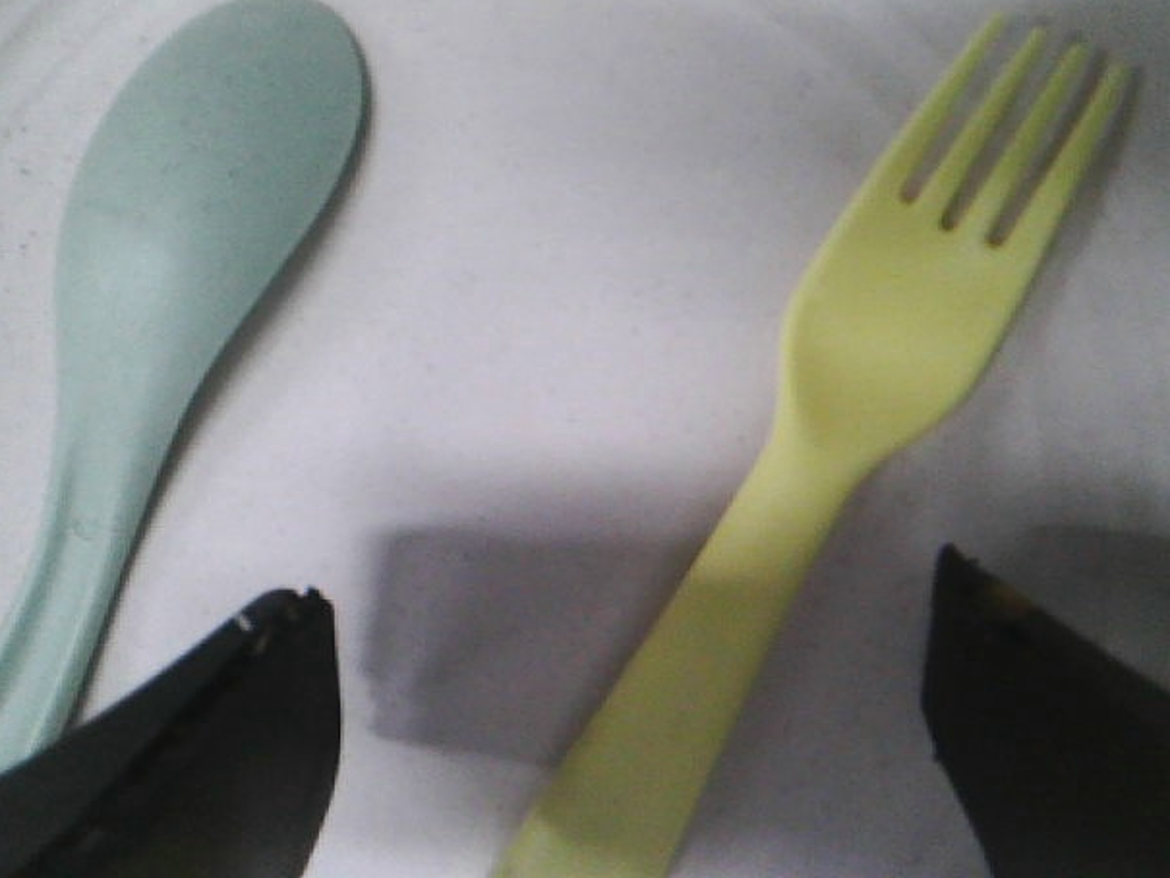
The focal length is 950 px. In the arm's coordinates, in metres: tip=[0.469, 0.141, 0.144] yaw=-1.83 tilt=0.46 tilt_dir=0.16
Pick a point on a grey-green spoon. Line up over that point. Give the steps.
Grey-green spoon: at (215, 161)
Where the gripper would land: (644, 638)
Error right in the image ≈ -0.053 m
Error up in the image ≈ 0.064 m
Image right, in the arm's axes = (cos(yaw), sin(yaw)) = (cos(-1.83), sin(-1.83)) = (-0.256, -0.967)
Image up, in the arm's axes = (-sin(yaw), cos(yaw)) = (0.967, -0.256)
Move = error right × image right + error up × image up = -0.053 × (-0.256, -0.967) + 0.064 × (0.967, -0.256) = (0.075, 0.035) m
Target = tip + move = (0.469, 0.141) + (0.075, 0.035) = (0.544, 0.176) m
Length of the move = √(0.075² + 0.035²) = 0.083 m
Lined up before moving (within 0.02 m)? 0.083 ≥ 0.02, so no
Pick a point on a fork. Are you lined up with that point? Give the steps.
Fork: at (904, 306)
Where the gripper would land: (644, 638)
Error right in the image ≈ 0.034 m
Error up in the image ≈ 0.042 m
Image right, in the arm's axes = (cos(yaw), sin(yaw)) = (cos(-1.83), sin(-1.83)) = (-0.256, -0.967)
Image up, in the arm's axes = (-sin(yaw), cos(yaw)) = (0.967, -0.256)
Move = error right × image right + error up × image up = 0.034 × (-0.256, -0.967) + 0.042 × (0.967, -0.256) = (0.032, -0.044) m
Target = tip + move = (0.469, 0.141) + (0.032, -0.044) = (0.501, 0.097) m
Length of the move = √(0.032² + (-0.044)²) = 0.054 m
Lined up (within 0.02 m)? 0.054 ≥ 0.02, so no
